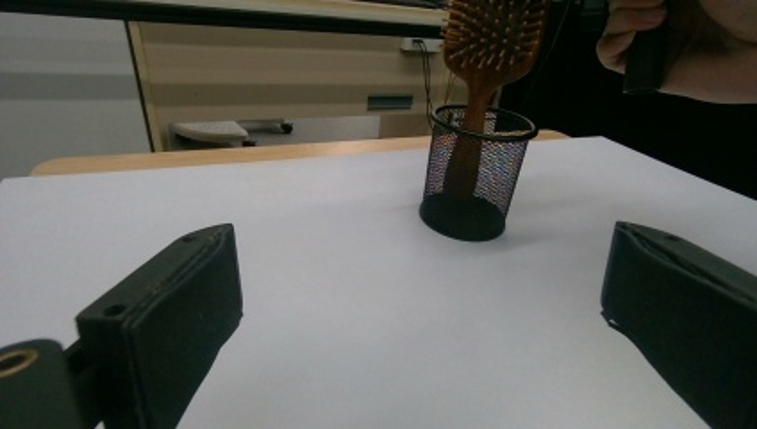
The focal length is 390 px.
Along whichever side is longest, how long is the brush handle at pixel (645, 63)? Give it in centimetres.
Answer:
About 4.3 centimetres
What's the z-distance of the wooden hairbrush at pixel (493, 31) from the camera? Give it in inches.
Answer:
About 12.2 inches
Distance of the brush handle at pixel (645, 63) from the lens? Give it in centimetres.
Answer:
About 28.1 centimetres
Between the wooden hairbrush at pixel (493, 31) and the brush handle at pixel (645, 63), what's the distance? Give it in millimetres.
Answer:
About 113 millimetres
